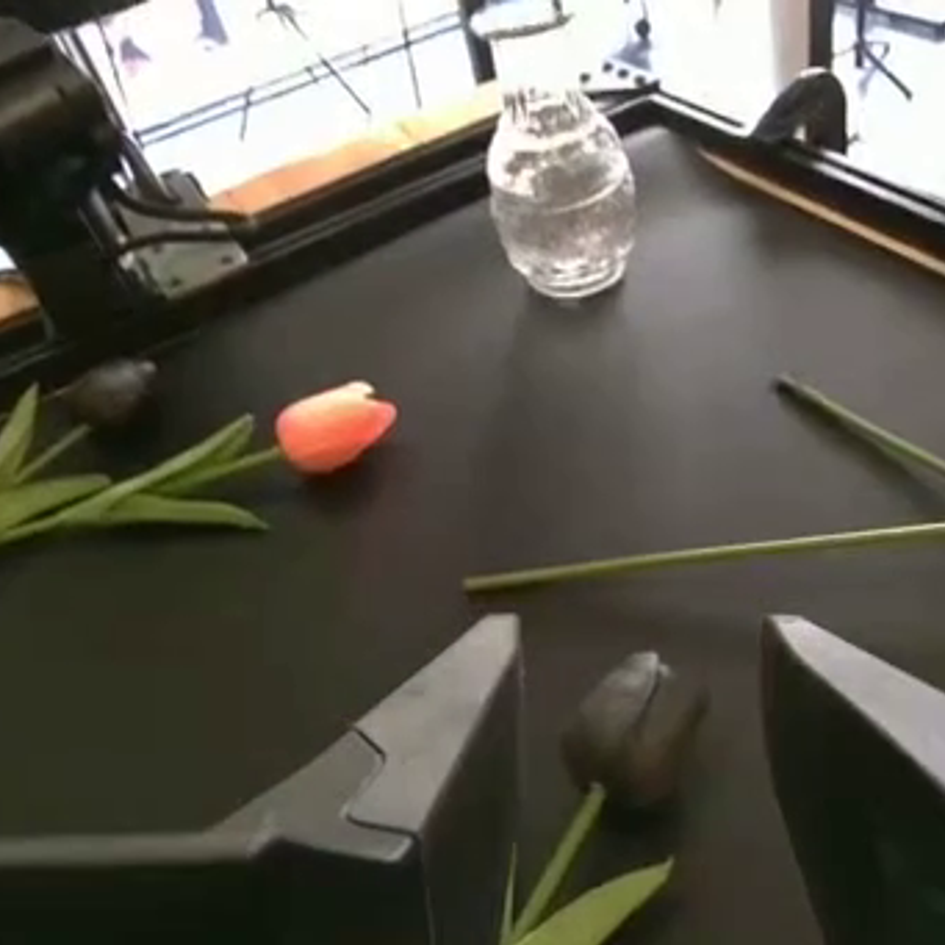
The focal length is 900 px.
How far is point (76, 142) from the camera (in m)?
0.434
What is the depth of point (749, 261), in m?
0.475
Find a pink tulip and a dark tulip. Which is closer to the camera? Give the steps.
Pink tulip: pixel (331, 425), depth ≈ 39.3 cm
Dark tulip: pixel (627, 738), depth ≈ 24.9 cm
Depths: 24.9 < 39.3
Closer to the camera: dark tulip
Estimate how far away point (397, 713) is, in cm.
7.7
